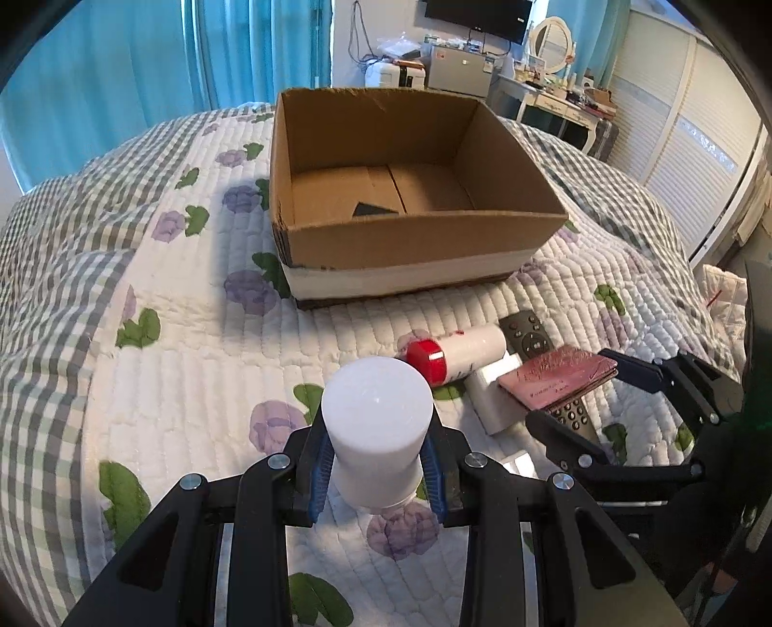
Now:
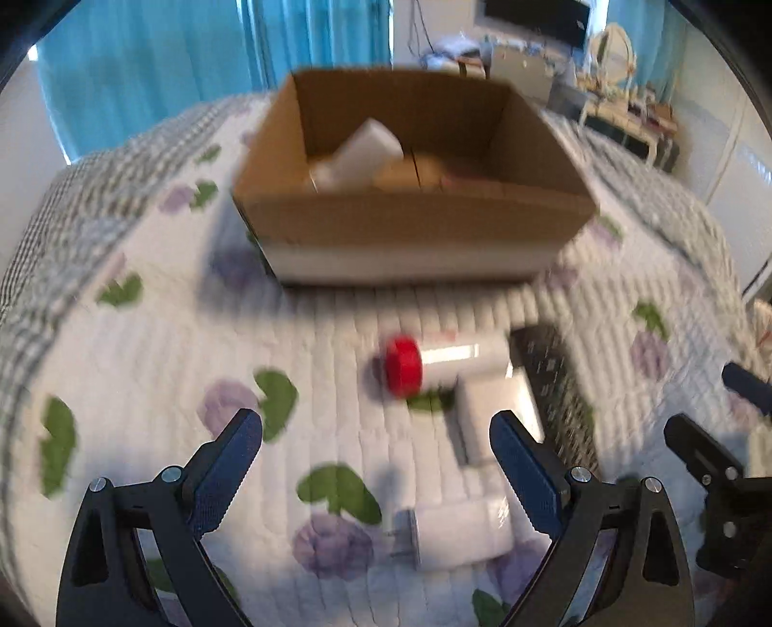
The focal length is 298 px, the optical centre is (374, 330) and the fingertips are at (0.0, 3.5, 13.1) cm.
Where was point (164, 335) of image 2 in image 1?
[197, 369]
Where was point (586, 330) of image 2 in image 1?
[559, 314]
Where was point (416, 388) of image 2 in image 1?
[442, 381]
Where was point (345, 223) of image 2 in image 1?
[372, 247]
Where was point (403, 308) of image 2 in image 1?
[409, 313]
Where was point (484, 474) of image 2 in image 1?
[500, 442]
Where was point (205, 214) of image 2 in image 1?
[203, 239]
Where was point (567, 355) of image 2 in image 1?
[547, 336]
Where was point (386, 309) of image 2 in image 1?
[396, 315]
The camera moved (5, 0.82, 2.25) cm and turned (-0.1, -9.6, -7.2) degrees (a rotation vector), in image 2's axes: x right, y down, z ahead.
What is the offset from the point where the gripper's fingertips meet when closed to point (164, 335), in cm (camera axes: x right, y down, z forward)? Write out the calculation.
Same point in image 1: (197, 369)
Lens distortion: too large to triangulate
Estimated depth ≈ 15.7 cm
Right of the camera ≈ -13.5 cm
Down from the camera ≈ 0.3 cm
Offset = (right, down, depth) - fingertips = (-13.5, 0.3, 15.7) - (0.0, 3.5, 13.1) = (-13.5, -3.2, 2.6) cm
Between the fingers? no
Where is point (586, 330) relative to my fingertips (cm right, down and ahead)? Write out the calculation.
Same point in image 1: (559, 314)
Lens distortion: too large to triangulate
Estimated depth ≈ 19.1 cm
Right of the camera ≈ 16.8 cm
Down from the camera ≈ 0.0 cm
Offset = (right, down, depth) - fingertips = (16.8, 0.0, 19.1) - (0.0, 3.5, 13.1) = (16.8, -3.5, 6.0) cm
Between the fingers? no
